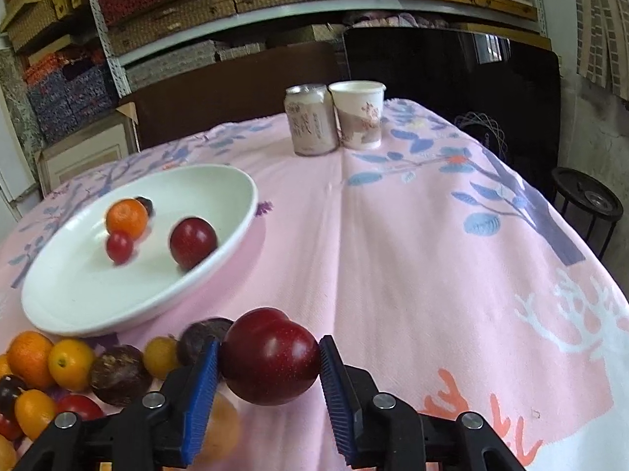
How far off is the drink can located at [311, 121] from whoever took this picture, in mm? 346 mm.
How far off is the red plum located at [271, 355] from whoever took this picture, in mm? 105 mm.
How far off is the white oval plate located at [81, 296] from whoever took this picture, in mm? 242 mm.
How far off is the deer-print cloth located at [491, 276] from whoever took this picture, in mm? 161 mm.
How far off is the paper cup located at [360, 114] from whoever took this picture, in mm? 323 mm.
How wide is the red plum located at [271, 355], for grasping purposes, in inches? 1.5 in.
